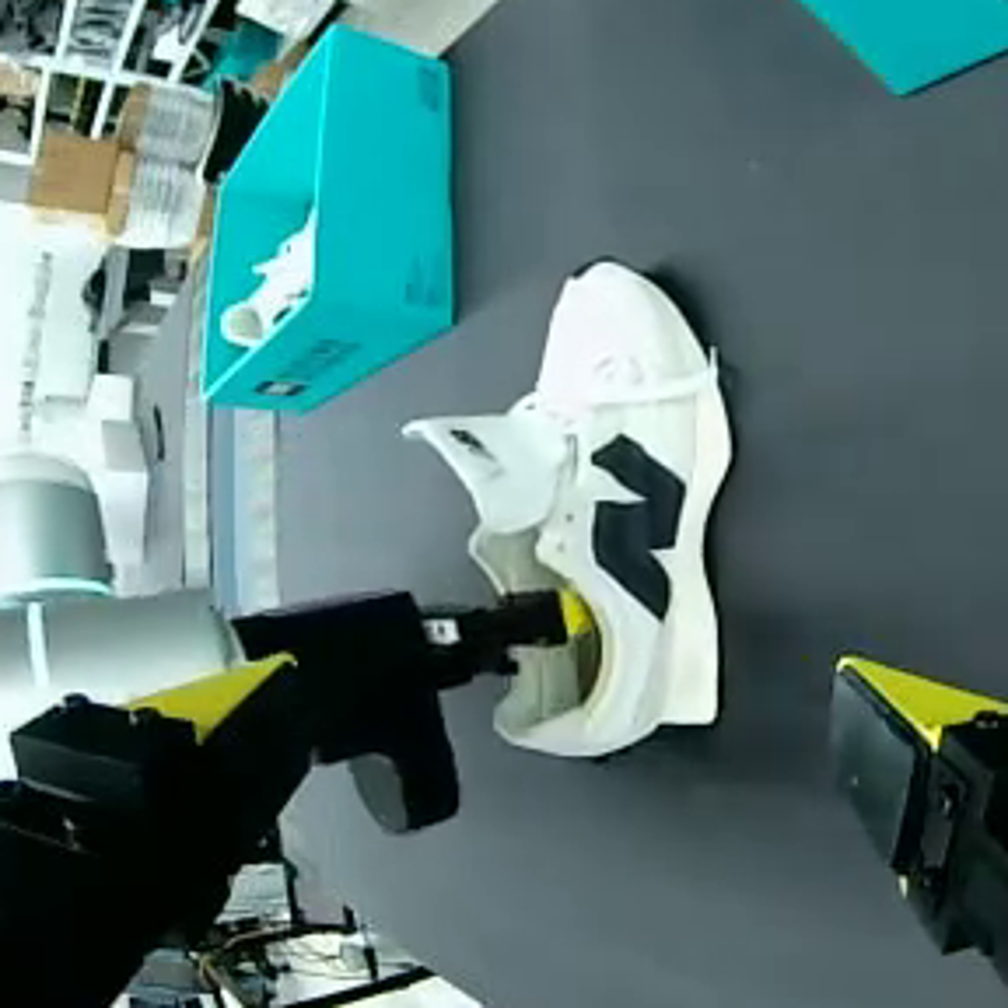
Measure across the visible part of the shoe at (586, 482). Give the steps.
Actual size: about 22.9 cm
Endpoints: (546, 349), (659, 725)
Size in pixels = sqrt((659 - 546)^2 + (725 - 349)^2) = 393 px
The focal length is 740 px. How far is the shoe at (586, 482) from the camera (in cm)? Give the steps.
Distance = focal length * actual size / size in pixels = 740 * 22.9 / 393 = 43.1 cm
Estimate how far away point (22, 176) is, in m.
3.78
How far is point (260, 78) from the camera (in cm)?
321.0
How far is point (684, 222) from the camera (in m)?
0.46
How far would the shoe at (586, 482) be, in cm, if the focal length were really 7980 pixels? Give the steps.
Distance = focal length * actual size / size in pixels = 7980 * 22.9 / 393 = 465.0 cm
